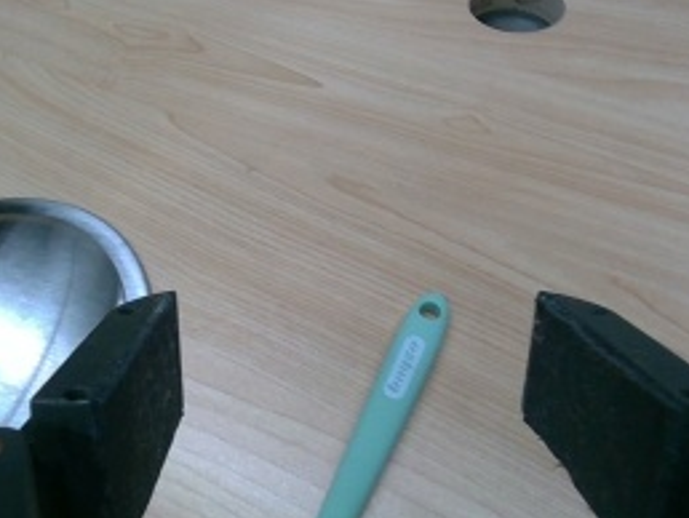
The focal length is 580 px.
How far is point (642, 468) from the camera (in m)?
0.07
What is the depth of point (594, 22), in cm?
29.3
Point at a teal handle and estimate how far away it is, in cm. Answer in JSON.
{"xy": [383, 415], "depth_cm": 18.3}
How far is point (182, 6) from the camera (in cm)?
33.0
